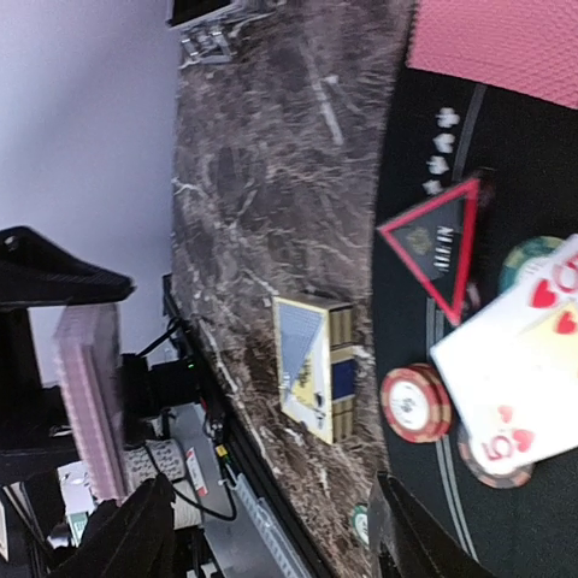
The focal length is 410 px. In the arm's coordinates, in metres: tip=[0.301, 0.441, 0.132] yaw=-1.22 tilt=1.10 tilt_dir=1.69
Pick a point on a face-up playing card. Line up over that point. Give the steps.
Face-up playing card: pixel (552, 370)
Where the gripper would land: (506, 392)
Error right in the picture: about 0.017 m
Error up in the picture: about 0.015 m
Picture right, in the arm's axes = (cos(yaw), sin(yaw)) = (cos(-1.22), sin(-1.22)) = (0.344, -0.939)
Picture up, in the arm's axes = (-sin(yaw), cos(yaw)) = (0.939, 0.344)
Move = error right * picture right + error up * picture up = 0.017 * (0.344, -0.939) + 0.015 * (0.939, 0.344) = (0.020, -0.011) m
New position = tip + move = (0.301, 0.441) + (0.020, -0.011) = (0.321, 0.430) m
Length of the move = sqrt(0.020^2 + (-0.011)^2) = 0.023 m
Lined up before moving (within 0.02 m)? 0.023 >= 0.02, so no
